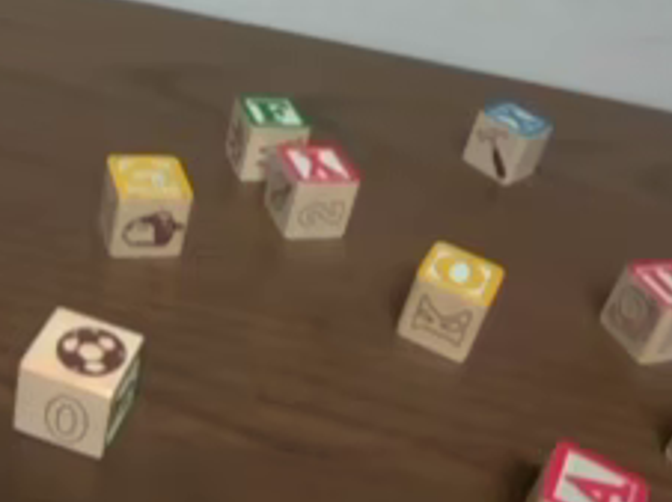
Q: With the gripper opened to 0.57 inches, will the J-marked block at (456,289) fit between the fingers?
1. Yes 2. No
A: 2. No
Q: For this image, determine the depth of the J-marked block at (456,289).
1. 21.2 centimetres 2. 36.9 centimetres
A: 2. 36.9 centimetres
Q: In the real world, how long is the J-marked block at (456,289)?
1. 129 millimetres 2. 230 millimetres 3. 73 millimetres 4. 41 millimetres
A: 4. 41 millimetres
